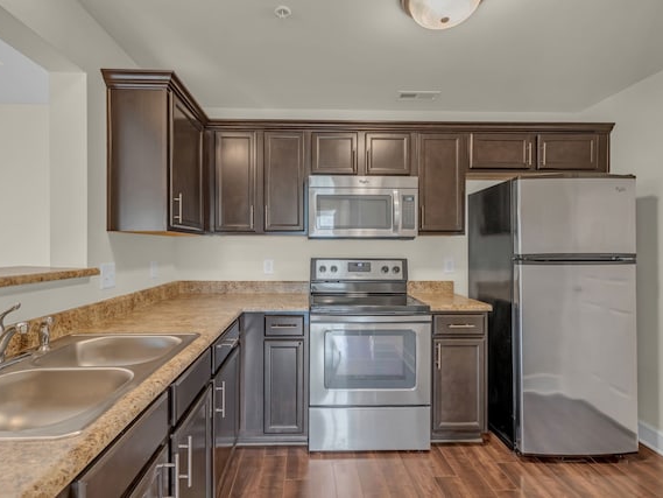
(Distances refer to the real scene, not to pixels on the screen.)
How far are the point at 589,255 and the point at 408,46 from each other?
64.8 inches

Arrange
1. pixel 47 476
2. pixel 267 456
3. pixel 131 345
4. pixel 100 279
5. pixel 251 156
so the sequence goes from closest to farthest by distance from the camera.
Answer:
pixel 47 476 < pixel 131 345 < pixel 100 279 < pixel 267 456 < pixel 251 156

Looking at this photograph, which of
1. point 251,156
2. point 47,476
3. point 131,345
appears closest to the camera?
point 47,476

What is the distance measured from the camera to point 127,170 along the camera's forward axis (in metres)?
1.99

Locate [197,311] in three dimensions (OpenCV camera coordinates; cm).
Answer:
(-79, 37, 223)

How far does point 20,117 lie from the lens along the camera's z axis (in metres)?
2.67

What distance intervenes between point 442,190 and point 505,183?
1.59ft

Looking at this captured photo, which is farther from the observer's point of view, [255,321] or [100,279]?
[255,321]

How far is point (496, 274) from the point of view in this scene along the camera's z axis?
8.75 feet

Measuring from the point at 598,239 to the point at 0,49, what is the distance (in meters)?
3.35

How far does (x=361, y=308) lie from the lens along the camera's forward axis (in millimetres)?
2448

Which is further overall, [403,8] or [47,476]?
[403,8]

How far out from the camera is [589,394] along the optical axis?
2.37 m

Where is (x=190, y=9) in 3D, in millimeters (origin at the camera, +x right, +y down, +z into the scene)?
(-676, -1142, 1806)

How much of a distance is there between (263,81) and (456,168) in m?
1.53

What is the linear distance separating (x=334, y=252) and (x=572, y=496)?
2099mm

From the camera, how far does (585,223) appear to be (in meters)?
2.36

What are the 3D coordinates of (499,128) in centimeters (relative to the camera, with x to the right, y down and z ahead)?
(126, -90, 291)

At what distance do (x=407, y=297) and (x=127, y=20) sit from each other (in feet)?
7.95

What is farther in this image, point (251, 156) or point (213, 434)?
point (251, 156)

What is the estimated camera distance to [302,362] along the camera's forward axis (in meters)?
2.50

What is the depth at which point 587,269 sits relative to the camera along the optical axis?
2.36m

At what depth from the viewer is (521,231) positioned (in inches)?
93.8
